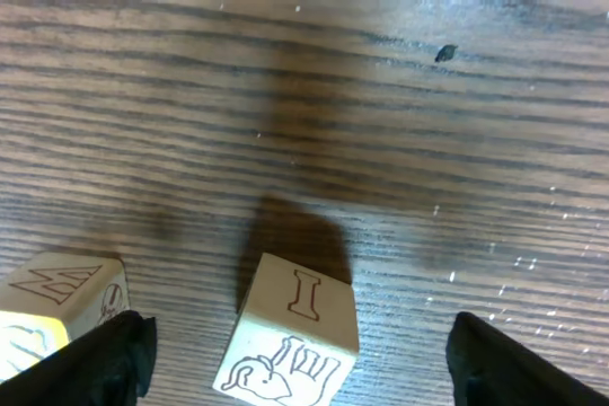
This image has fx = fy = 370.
If the end effector wanted to touch the pale yellow cube at pixel (64, 292), how should it shift along each of its own axes? I need it in mm. left 62 / up 4 / forward 11
How do I get my jaws over to the white cube at pixel (292, 351)? Need all three directions. I need it in mm. right 2 / down 1 / back 5
